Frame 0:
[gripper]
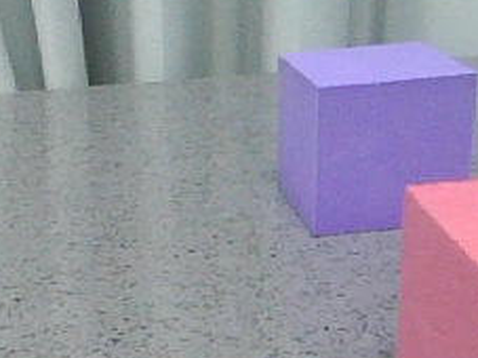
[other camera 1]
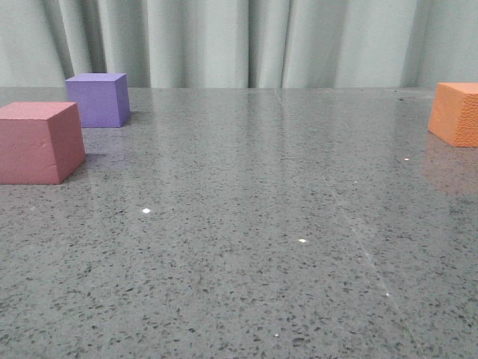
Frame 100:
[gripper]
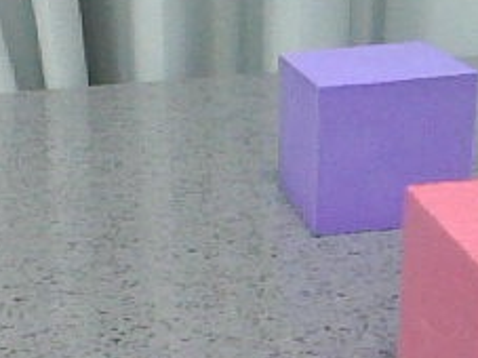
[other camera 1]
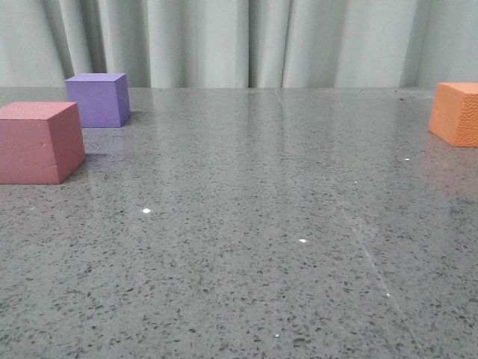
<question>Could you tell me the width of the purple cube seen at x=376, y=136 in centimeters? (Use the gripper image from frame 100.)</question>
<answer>8 centimeters.</answer>
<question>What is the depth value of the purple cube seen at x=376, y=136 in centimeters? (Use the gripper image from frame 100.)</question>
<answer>39 centimeters.</answer>
